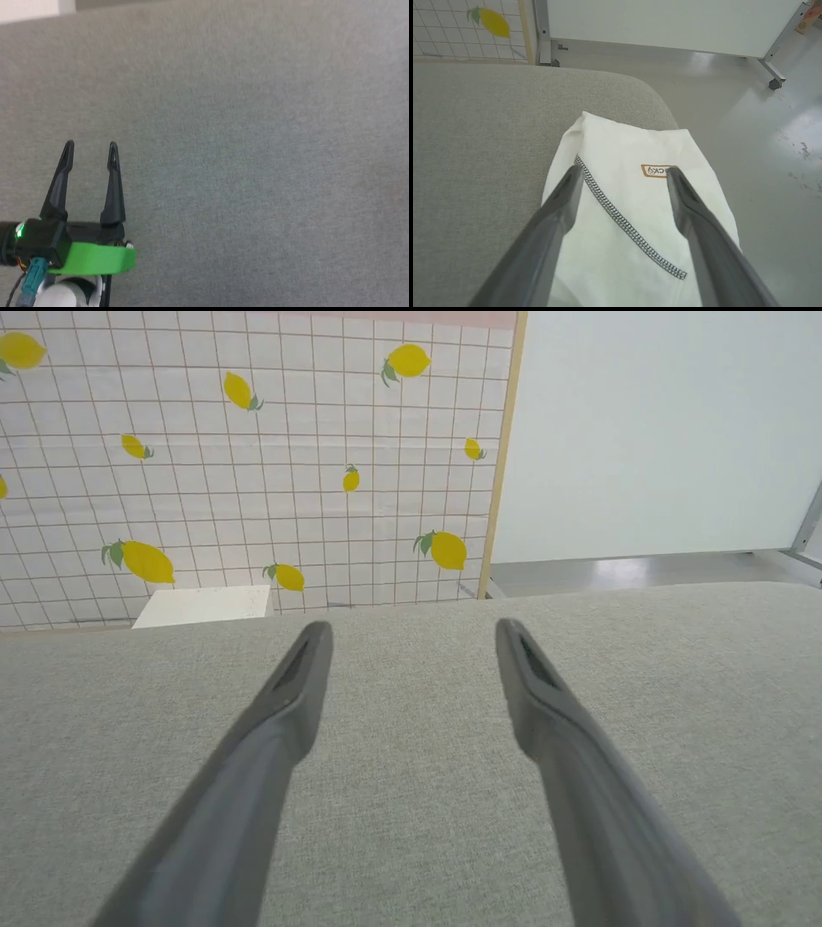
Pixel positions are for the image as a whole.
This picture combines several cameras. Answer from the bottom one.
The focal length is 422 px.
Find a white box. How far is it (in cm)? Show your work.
Position in the image: (203, 607)
Edge pixels: (143, 609), (268, 597)
Apparent size = √((268 − 143)² + (609 − 597)²) = 126 px
Physical size ≈ 23.1 cm
Depth = focal length × physical size / apparent size = 422 × 23.1 / 126 = 77.4 cm
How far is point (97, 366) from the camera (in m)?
0.638
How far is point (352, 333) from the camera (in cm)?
68.4
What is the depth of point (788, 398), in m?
1.064
